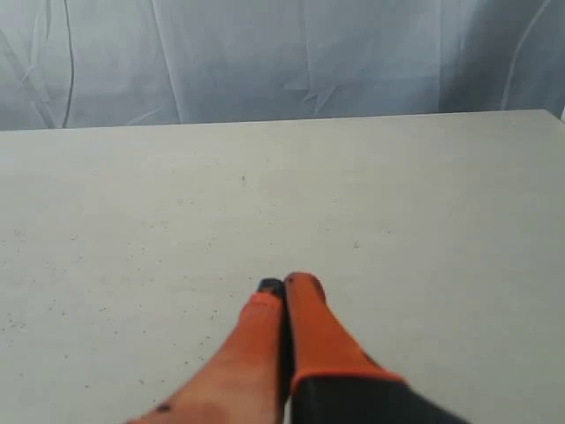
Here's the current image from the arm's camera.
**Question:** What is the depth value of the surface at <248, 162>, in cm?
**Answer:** About 57.0 centimetres.

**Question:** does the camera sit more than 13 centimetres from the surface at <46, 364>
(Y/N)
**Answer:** Y.

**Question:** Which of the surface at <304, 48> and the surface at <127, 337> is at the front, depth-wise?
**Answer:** The surface at <127, 337>.

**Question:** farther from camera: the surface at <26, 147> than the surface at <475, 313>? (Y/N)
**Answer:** Y.

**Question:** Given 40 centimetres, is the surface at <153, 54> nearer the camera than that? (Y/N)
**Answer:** N.

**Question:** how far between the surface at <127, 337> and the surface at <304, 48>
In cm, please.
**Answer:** About 55.9 centimetres.

